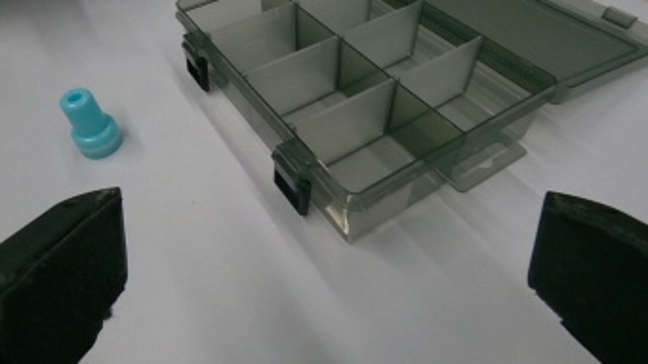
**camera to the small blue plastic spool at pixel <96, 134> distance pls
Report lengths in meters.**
about 0.238 m

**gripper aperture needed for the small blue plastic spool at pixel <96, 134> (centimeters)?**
about 2.2 cm

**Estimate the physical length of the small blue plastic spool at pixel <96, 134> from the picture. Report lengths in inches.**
about 1.6 in

